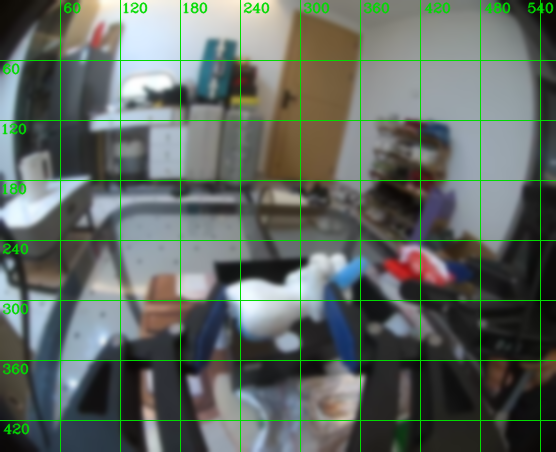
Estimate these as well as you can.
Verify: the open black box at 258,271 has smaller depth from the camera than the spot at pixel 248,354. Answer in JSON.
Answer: {"result": false}
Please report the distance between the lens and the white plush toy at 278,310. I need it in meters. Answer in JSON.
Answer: {"result_m": 0.10}
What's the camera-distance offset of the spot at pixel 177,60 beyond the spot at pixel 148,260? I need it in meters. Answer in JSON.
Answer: {"result_m": 1.12}
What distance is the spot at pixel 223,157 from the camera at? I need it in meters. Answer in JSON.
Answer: {"result_m": 1.75}
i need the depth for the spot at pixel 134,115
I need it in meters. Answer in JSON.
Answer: {"result_m": 1.30}
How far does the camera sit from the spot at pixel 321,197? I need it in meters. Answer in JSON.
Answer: {"result_m": 1.90}
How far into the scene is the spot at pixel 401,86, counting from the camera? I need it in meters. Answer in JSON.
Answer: {"result_m": 1.45}
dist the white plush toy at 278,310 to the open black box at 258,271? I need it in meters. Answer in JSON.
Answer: {"result_m": 0.14}
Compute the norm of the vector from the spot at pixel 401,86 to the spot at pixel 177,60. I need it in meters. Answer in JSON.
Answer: {"result_m": 2.22}
